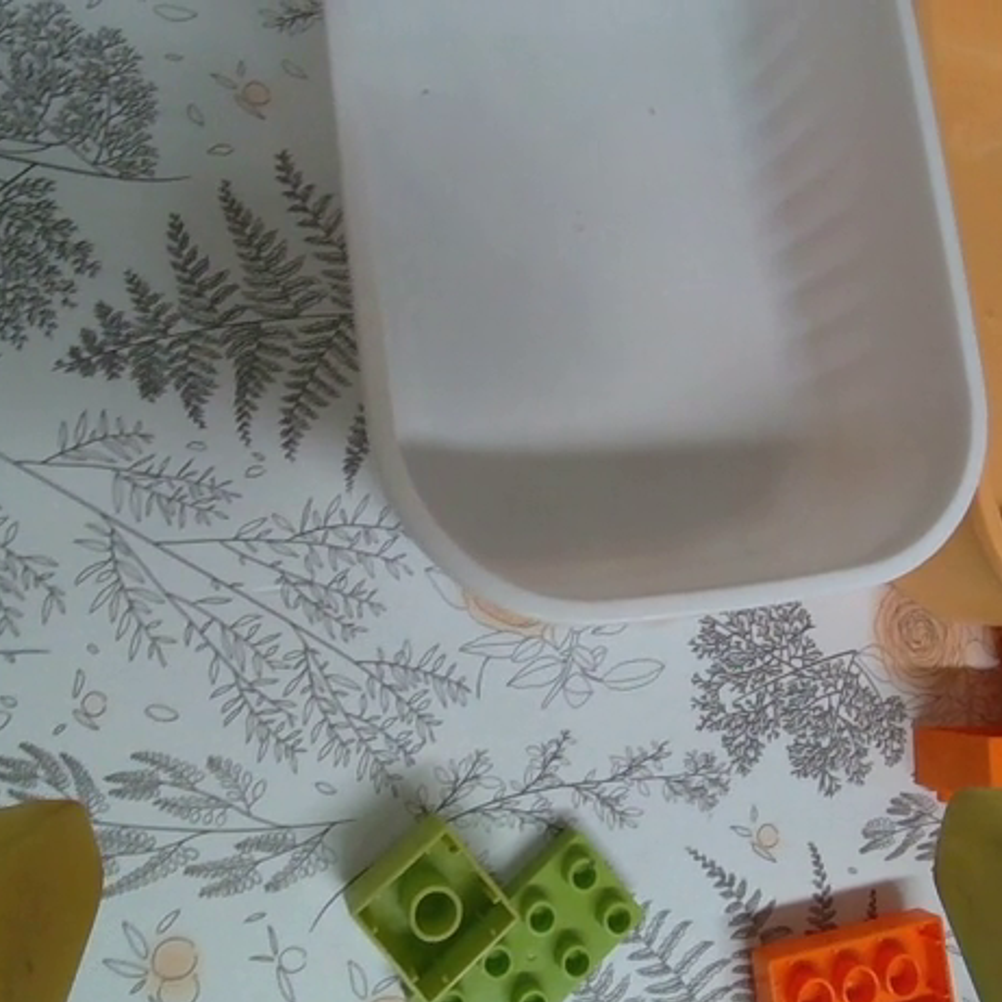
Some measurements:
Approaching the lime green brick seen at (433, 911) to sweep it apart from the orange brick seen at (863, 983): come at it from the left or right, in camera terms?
right

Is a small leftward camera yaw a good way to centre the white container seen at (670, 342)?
no

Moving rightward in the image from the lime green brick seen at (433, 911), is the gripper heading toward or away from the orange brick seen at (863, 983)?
toward

